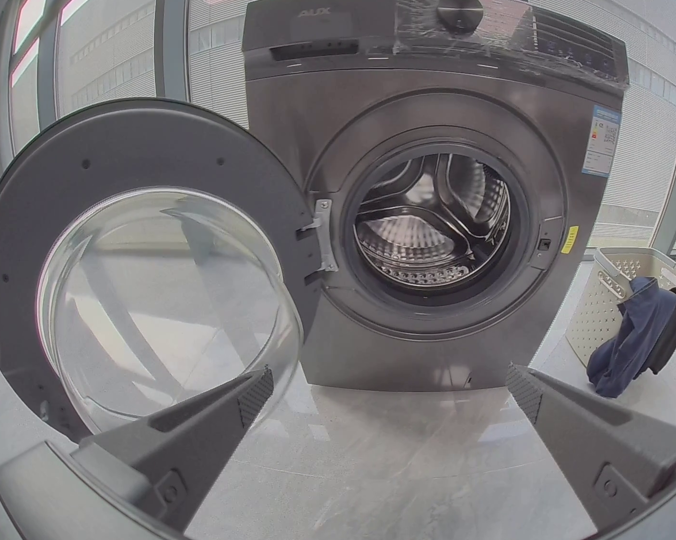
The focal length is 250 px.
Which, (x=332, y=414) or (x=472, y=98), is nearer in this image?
(x=472, y=98)

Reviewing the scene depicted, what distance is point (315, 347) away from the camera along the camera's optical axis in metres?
0.573

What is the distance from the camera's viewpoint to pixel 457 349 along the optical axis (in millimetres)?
496

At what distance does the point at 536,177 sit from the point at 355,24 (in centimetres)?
33.6

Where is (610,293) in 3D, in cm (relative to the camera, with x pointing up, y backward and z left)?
(-8.9, -43.3, -73.6)

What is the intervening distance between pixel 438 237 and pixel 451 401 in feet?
1.531

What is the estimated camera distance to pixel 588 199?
0.269 metres

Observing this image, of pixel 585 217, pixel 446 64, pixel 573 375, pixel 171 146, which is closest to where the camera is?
pixel 171 146

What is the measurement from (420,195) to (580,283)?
3.429ft

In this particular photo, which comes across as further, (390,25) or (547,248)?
(547,248)

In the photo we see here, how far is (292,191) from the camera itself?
1.021 ft

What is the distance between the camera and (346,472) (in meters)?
0.483

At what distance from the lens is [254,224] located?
293 millimetres

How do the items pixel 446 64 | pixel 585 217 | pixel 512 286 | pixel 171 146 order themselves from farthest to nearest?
1. pixel 512 286
2. pixel 585 217
3. pixel 446 64
4. pixel 171 146

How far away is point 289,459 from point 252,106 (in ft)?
2.335

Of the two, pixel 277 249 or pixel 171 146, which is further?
pixel 277 249

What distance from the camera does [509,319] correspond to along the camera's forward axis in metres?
0.429

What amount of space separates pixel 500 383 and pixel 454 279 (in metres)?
0.358

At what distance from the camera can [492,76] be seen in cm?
22.1

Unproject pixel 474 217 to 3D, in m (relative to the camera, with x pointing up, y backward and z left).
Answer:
(0.147, -0.626, -0.384)

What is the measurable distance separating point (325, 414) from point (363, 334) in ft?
0.911

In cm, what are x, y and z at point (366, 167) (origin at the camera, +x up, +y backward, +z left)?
(14.7, -33.8, -3.7)

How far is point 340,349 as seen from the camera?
55.9 cm
